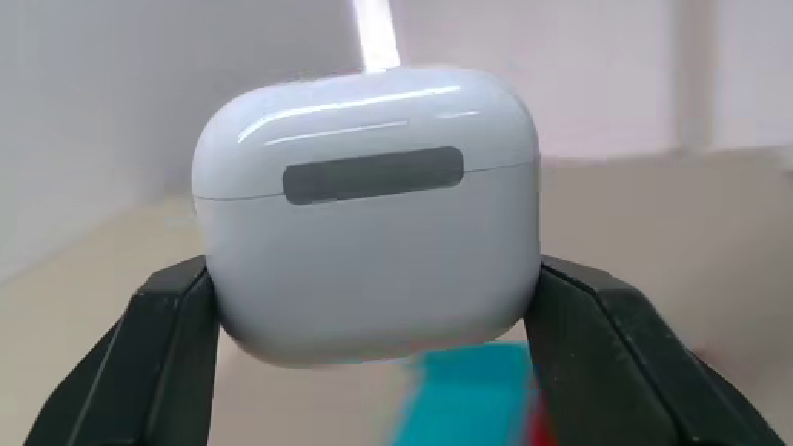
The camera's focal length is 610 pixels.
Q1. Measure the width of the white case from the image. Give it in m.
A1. 0.047

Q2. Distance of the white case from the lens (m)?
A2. 0.083

